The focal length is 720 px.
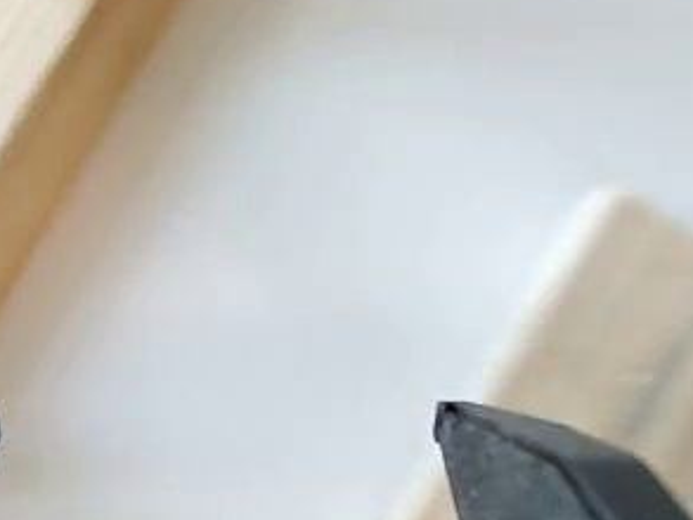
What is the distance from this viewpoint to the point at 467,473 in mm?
94

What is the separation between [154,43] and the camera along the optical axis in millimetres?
198

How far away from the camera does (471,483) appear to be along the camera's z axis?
92mm

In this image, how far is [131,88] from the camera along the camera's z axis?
0.634 ft

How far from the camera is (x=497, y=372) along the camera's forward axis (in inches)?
5.62

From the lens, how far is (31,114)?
0.165 metres

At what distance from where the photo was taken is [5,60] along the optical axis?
6.55 inches

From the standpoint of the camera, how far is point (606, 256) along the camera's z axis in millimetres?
151
